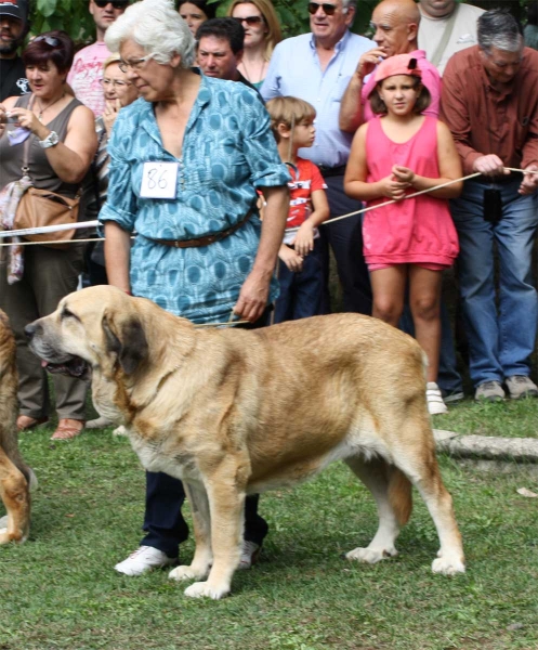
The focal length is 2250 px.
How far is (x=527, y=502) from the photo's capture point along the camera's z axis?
12.3m

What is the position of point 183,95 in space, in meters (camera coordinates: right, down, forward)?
(-0.38, -1.03, 10.12)

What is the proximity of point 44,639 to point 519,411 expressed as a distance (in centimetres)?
671

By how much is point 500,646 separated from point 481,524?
2.96m

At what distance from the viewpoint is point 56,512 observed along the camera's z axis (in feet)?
41.6

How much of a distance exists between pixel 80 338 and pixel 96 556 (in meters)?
1.89

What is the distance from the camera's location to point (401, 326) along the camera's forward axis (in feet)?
54.2

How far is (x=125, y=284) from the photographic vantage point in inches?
421

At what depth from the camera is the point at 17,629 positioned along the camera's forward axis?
9.12 metres

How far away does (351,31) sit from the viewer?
18.1m

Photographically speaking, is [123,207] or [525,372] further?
[525,372]

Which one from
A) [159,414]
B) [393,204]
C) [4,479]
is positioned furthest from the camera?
[393,204]

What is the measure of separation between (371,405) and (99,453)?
16.5 ft

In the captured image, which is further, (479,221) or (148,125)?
(479,221)

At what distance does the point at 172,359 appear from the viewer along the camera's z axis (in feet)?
31.3

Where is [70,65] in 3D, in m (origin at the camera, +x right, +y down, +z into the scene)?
(-1.39, -1.81, 15.74)

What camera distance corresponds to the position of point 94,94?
17569 millimetres

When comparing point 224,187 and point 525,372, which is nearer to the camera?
point 224,187

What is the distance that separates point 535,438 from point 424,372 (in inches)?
135

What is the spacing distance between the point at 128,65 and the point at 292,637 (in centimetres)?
279

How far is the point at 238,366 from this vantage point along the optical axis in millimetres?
9758

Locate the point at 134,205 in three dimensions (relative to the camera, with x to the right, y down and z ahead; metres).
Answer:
(-0.63, -0.56, 10.54)

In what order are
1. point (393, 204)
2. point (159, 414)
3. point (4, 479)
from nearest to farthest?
1. point (159, 414)
2. point (4, 479)
3. point (393, 204)
